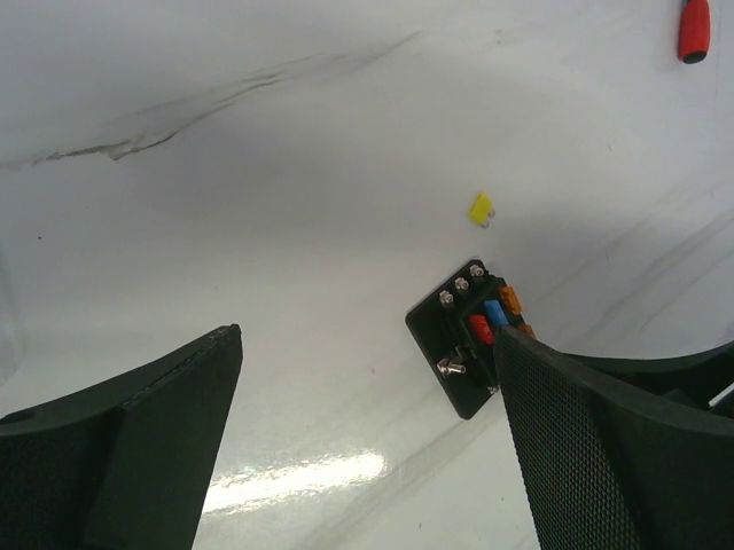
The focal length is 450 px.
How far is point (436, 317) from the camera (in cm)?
28.3
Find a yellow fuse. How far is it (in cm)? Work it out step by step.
Position in the image: (479, 212)
Edges: (476, 223), (488, 198)
Span in pixels = √((488 − 476)² + (223 − 198)²) = 28 px
Physical span ≈ 2.0 cm
Distance from the camera = focal length × physical span / span in pixels = 450 × 2.0 / 28 = 32.1 cm
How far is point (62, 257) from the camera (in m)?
0.194
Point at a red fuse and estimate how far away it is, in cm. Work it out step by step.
Position in the image: (479, 327)
Edges: (475, 316), (489, 344)
Span in pixels = √((489 − 475)² + (344 − 316)²) = 31 px
Physical span ≈ 2.0 cm
Distance from the camera = focal length × physical span / span in pixels = 450 × 2.0 / 31 = 29.0 cm
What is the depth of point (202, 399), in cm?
11.6
